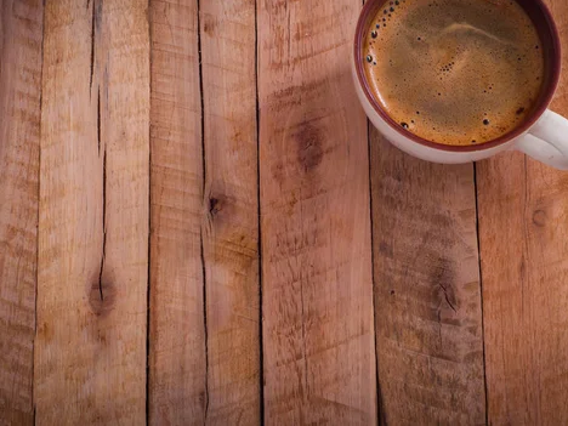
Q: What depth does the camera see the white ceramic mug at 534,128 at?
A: 46.0 cm.
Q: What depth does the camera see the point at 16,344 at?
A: 51.5 cm.
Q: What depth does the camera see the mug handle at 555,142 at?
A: 45.8 cm.
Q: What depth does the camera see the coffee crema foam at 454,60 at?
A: 48.6 cm.
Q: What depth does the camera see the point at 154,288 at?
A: 51.5 cm.
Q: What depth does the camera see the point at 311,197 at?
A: 51.8 cm.
